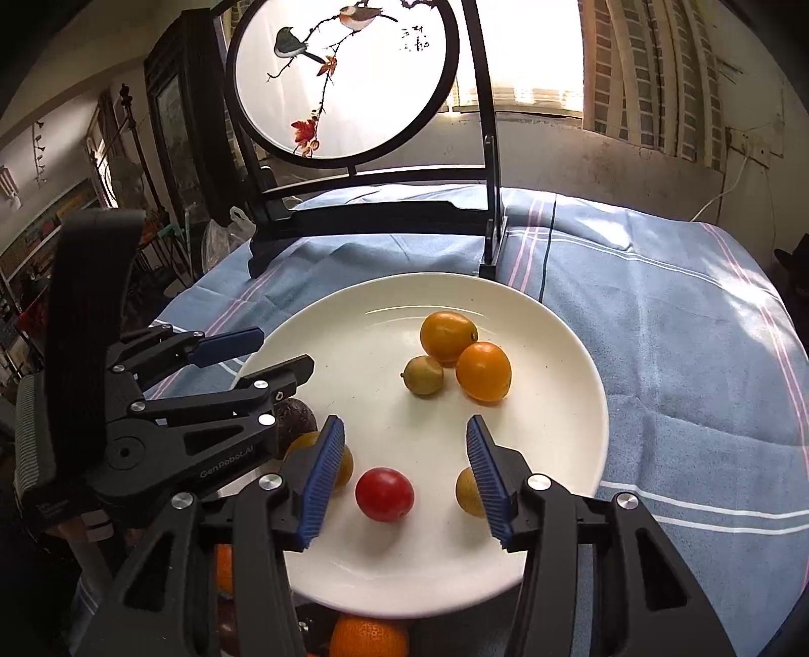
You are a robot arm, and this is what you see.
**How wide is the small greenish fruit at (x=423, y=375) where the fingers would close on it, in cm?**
Looks like 2.9cm.

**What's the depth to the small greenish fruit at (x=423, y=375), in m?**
Somewhere near 0.201m.

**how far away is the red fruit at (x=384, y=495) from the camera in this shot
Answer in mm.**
Looks like 141mm.

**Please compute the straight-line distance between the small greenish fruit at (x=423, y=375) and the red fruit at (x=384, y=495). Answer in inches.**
Roughly 3.3in.

